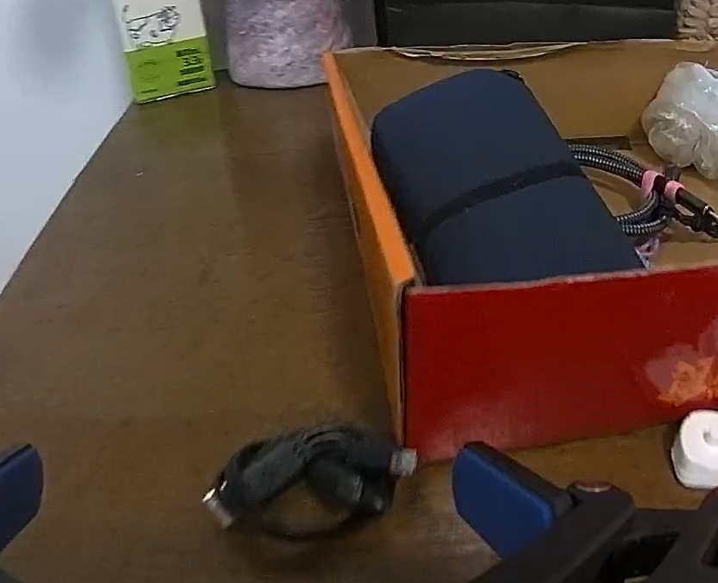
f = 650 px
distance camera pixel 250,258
Maybe 31.3 centimetres.
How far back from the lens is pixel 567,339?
Maybe 17.5 centimetres.
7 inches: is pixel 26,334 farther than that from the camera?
Yes.
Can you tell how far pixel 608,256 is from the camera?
20.5 centimetres or so.
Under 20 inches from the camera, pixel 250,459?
Yes.
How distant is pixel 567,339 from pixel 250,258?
approx 18.0 centimetres
